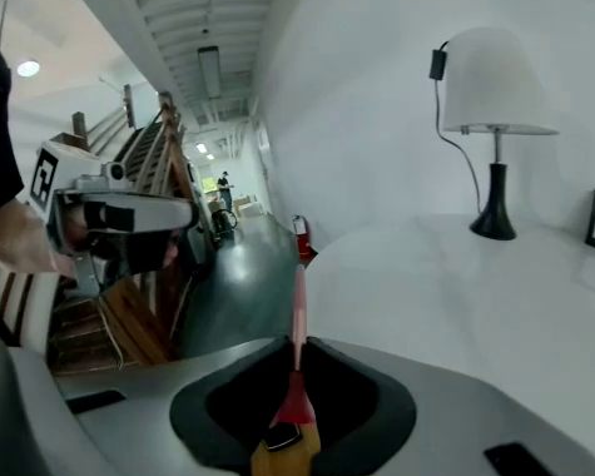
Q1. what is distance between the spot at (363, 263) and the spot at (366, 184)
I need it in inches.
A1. 29.3 inches

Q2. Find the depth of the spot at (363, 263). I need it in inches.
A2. 11.2 inches

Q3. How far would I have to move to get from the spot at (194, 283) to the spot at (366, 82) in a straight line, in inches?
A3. 85.2 inches

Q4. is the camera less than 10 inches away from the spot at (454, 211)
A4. No

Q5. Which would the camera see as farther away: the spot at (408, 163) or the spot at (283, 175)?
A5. The spot at (283, 175)

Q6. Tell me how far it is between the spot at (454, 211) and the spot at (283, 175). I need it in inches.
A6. 82.2 inches

